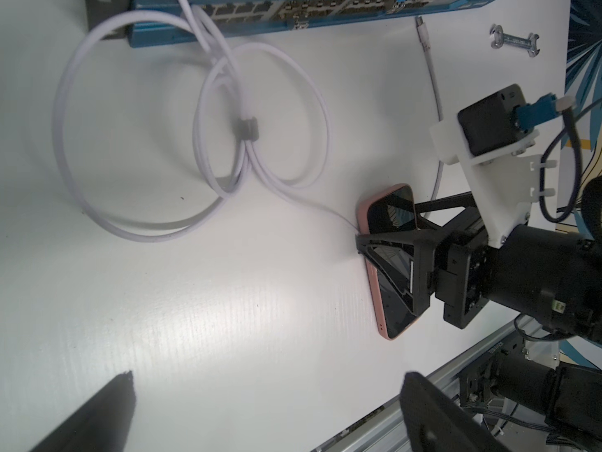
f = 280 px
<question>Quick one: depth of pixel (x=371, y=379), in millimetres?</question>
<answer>312 mm</answer>
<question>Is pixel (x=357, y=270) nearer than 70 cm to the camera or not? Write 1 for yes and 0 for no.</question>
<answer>1</answer>
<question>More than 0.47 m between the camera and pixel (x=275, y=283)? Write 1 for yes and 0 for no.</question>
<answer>0</answer>
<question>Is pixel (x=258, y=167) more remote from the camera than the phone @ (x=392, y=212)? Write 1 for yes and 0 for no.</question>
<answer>0</answer>
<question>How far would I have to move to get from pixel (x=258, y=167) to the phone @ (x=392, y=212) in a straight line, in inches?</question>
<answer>6.1 in</answer>
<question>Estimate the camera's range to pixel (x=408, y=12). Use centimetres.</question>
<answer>29.5 cm</answer>
